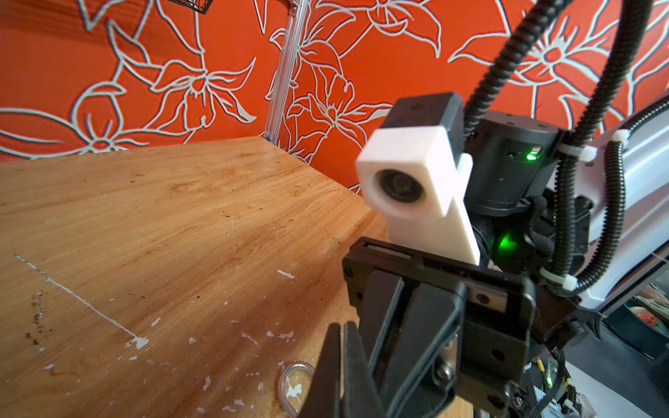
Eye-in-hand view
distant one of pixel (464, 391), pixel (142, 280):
Pixel (142, 280).
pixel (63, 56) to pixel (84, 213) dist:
24.3 cm.
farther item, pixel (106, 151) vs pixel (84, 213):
Pixel (106, 151).
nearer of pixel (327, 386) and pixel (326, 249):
Pixel (327, 386).
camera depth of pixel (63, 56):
36.3 cm.
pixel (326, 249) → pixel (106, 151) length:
44.7 cm.
